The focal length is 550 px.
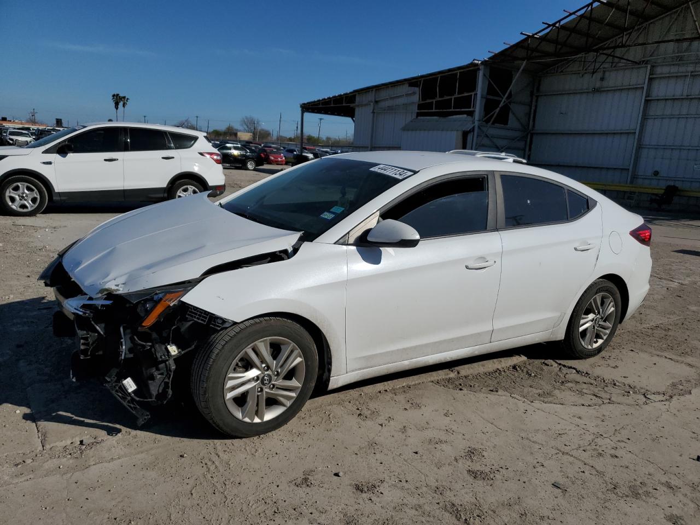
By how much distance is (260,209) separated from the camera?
13.2 feet

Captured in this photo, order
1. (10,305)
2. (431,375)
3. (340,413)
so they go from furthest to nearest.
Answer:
(10,305)
(431,375)
(340,413)

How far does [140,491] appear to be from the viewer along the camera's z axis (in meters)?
2.65

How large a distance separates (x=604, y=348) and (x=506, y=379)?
1153 millimetres

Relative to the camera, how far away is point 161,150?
1066cm

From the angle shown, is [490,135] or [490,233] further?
[490,135]

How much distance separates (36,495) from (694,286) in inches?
315

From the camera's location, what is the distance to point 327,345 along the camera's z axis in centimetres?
328

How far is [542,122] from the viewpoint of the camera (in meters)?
25.3

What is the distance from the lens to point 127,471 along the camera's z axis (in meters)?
2.80

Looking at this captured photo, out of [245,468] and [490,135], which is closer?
[245,468]

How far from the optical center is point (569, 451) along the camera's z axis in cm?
326

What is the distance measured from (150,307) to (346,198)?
4.92 feet

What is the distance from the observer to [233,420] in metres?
3.04

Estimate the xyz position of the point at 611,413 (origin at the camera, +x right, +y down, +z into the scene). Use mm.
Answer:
(1806, 1046, 3781)

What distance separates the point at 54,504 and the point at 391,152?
3324mm

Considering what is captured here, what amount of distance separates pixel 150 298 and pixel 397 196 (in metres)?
1.64

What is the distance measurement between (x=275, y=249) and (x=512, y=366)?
7.94ft

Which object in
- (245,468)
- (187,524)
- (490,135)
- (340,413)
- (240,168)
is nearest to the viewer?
(187,524)

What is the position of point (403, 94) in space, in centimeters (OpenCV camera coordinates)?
(278, -874, 2853)

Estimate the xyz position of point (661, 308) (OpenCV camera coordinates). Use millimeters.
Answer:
(3673, 538, 6438)

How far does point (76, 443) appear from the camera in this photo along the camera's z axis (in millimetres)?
3014
